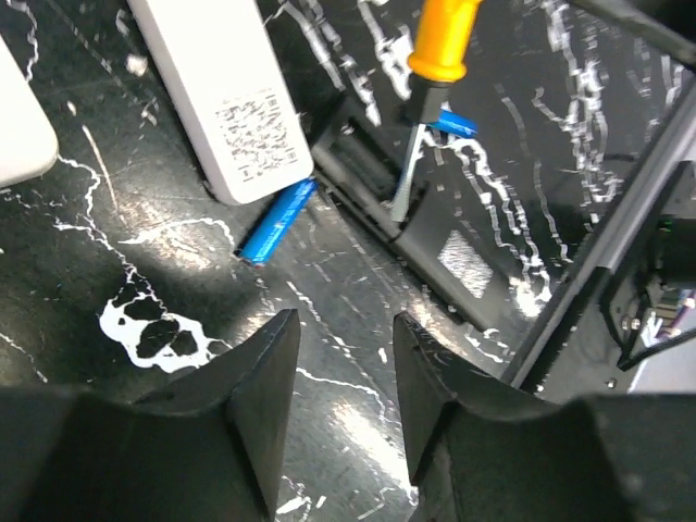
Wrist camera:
Q1. Estimate the real-world distance between the surface at (492,404) and the surface at (283,33). Give it in centimeters. Roughly is fine.
A1. 17 centimetres

Q2. How far off is the surface at (362,83) from the surface at (196,275) in centimeters? Roughly is fine.
A2. 12 centimetres

Q3. How far do you reckon the surface at (336,236) is from the surface at (309,151) in centimeters? Roughly is fine.
A3. 4 centimetres

